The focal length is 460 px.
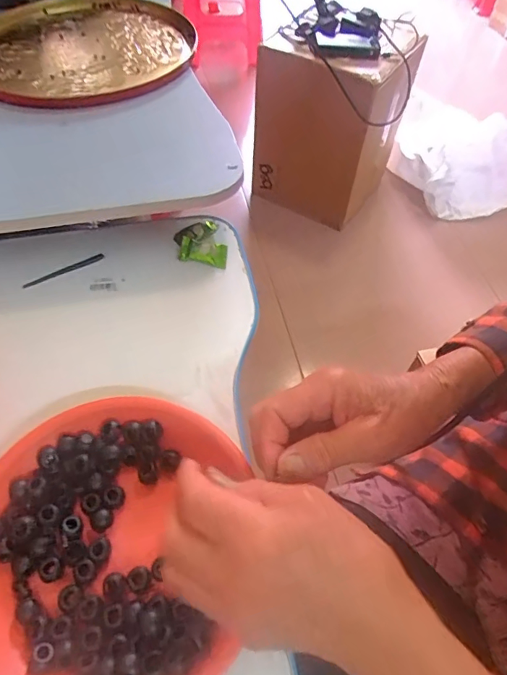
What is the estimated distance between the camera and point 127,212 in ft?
1.35

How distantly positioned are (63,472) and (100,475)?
0.03m

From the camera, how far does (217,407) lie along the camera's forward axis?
1.258 feet

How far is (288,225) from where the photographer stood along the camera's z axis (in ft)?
4.31

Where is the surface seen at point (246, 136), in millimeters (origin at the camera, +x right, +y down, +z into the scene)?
(-38, -1036, 2354)

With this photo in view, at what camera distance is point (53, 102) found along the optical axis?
483mm

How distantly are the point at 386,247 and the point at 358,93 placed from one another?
1.514 ft

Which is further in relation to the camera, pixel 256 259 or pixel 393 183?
pixel 393 183

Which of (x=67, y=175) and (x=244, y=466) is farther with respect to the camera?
(x=67, y=175)

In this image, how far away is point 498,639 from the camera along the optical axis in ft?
1.06

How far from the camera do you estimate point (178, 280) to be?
17.78 inches

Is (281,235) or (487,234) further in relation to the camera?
(487,234)

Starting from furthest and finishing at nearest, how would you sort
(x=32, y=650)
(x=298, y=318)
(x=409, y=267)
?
(x=409, y=267) → (x=298, y=318) → (x=32, y=650)

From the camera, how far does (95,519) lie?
0.32 metres

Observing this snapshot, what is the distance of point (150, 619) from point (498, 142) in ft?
5.45

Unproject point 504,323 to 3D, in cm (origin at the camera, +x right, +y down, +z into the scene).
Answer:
(19.2, -1.1, 36.2)

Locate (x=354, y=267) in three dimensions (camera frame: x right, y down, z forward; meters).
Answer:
(0.293, -0.205, 1.358)

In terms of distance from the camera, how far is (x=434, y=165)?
1397 millimetres

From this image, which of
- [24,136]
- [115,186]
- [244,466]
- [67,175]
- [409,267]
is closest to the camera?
[244,466]

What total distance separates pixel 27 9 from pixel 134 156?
0.26 meters

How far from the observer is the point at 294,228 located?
1.31 meters

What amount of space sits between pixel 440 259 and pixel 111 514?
144.7 centimetres

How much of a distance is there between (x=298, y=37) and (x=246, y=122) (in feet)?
3.67
